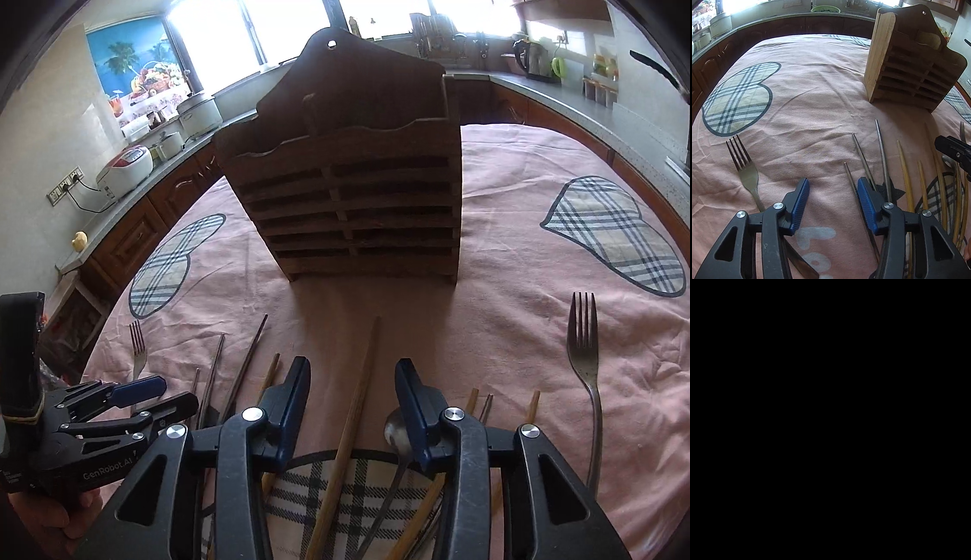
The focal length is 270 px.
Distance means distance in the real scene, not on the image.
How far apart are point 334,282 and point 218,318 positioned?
11.1cm

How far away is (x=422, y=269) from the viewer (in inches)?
7.17

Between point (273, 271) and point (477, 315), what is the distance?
17.8 cm

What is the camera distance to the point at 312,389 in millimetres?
156

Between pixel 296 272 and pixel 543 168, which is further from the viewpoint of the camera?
pixel 543 168

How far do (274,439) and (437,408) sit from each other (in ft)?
0.183

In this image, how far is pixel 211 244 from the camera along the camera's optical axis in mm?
307

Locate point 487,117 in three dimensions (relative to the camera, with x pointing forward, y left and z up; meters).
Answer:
(0.953, -0.670, 0.873)

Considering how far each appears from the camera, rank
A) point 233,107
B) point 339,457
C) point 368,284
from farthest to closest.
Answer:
1. point 233,107
2. point 368,284
3. point 339,457

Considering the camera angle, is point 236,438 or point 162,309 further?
point 162,309

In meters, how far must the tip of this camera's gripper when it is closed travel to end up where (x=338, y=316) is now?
0.062

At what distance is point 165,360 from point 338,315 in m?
0.172

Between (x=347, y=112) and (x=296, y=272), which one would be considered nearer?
(x=347, y=112)

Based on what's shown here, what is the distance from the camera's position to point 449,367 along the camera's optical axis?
5.62 inches

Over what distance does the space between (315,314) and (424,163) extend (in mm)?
127

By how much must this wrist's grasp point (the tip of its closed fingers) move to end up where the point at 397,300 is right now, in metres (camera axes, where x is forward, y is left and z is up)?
(0.054, -0.032, 0.033)

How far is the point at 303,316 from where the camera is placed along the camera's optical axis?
0.195m

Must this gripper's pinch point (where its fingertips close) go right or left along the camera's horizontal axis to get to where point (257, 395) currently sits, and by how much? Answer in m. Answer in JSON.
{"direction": "left", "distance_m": 0.063}

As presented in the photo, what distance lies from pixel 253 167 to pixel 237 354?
13.5cm

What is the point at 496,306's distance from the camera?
0.159 metres

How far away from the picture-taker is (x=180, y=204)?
0.998 meters

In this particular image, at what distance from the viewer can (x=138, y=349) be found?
0.721 ft

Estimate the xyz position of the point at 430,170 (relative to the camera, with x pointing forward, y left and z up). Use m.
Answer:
(0.122, -0.041, 0.065)

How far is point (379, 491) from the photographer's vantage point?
108 mm

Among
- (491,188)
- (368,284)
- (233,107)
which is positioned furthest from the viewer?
(233,107)

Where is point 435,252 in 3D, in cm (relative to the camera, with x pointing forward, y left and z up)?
(16.7, -5.6, 2.8)

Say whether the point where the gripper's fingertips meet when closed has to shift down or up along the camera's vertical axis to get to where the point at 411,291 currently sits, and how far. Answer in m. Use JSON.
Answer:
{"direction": "up", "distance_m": 0.039}
